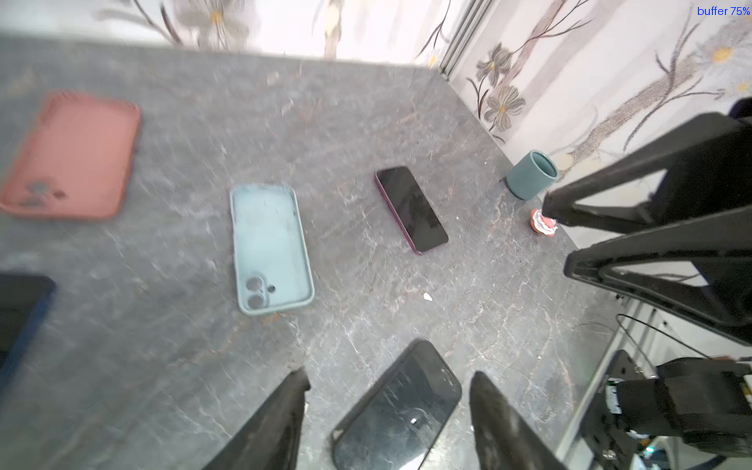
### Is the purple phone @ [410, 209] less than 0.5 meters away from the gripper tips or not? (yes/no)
Yes.

